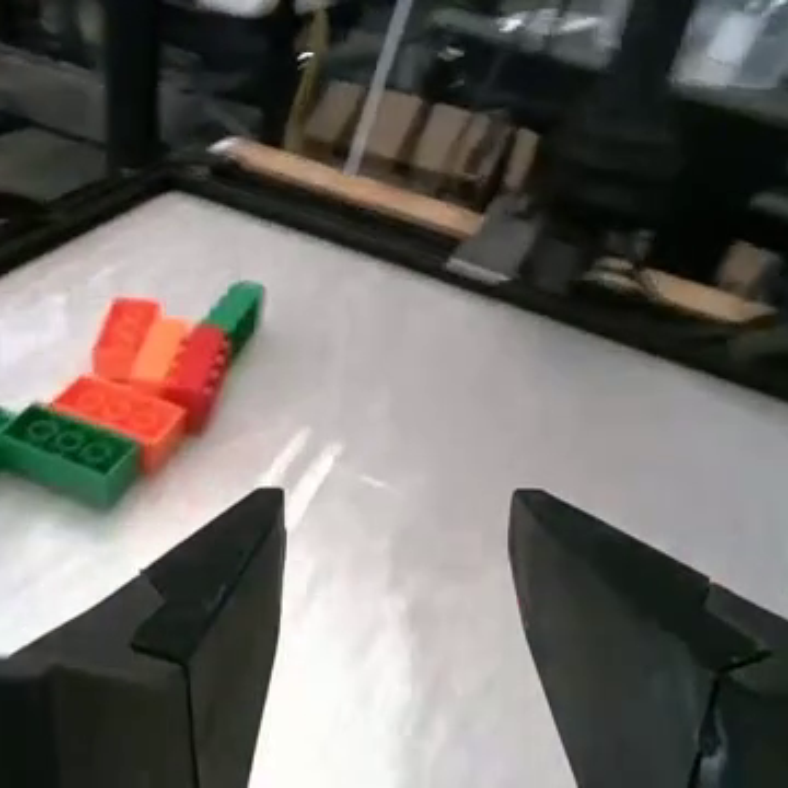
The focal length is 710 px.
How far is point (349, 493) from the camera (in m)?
0.39
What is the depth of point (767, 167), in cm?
80.1
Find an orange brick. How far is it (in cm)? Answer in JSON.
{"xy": [103, 403], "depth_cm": 38.1}
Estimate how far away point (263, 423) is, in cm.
42.2
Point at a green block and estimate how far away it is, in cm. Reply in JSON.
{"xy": [71, 456], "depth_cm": 35.0}
